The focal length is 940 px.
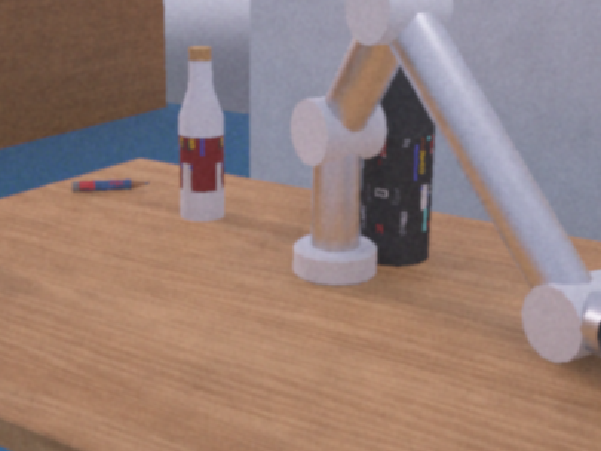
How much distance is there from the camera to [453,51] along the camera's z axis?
0.901 m

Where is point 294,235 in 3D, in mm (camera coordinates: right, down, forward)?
(-8, 12, 1231)

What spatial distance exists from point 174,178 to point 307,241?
45.0 centimetres

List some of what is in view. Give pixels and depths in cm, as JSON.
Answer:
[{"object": "marker", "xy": [106, 186], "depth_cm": 140.7}, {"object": "bottle", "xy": [201, 143], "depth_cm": 124.9}]

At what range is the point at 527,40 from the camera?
155.2cm

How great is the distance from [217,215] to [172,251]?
5.54 inches

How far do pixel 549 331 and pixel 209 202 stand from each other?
550 mm

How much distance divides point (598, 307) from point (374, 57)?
0.326m

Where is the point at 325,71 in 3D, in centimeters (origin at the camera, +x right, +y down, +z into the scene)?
(4.8, -29.1, 177.3)

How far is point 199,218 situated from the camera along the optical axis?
1.281m

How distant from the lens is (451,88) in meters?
0.890

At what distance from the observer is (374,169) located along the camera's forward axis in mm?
1098

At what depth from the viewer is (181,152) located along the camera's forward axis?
4.154 ft

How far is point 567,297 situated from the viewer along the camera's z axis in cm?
85.1

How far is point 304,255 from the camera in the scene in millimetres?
1061
